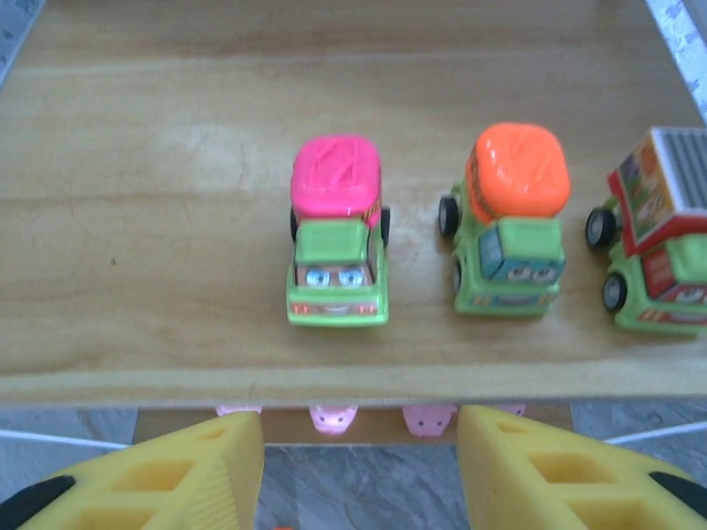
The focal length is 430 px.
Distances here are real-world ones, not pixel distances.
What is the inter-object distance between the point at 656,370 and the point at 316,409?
191 millimetres

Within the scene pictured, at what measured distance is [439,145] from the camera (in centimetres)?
16.5

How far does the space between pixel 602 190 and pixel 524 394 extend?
0.082 m

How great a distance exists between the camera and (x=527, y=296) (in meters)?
0.122

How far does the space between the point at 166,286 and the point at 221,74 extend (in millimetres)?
100

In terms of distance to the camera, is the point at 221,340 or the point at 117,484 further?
the point at 221,340

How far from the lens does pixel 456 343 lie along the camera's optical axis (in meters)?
0.130

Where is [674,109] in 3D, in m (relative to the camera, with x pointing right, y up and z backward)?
(0.127, 0.062, -0.170)

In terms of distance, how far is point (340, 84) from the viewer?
7.13 inches

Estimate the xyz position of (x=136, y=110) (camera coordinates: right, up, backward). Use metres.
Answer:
(-0.091, 0.064, -0.177)

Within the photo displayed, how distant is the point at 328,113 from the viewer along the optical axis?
17.4 centimetres

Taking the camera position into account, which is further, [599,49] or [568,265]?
[599,49]

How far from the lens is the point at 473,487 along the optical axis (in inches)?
3.23

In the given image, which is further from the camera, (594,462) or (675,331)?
(675,331)

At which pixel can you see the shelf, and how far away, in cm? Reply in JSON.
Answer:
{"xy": [166, 166], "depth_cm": 16.4}

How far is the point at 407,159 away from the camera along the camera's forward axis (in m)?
0.162

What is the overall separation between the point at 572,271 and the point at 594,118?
7.1 cm

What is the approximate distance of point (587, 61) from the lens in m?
0.184
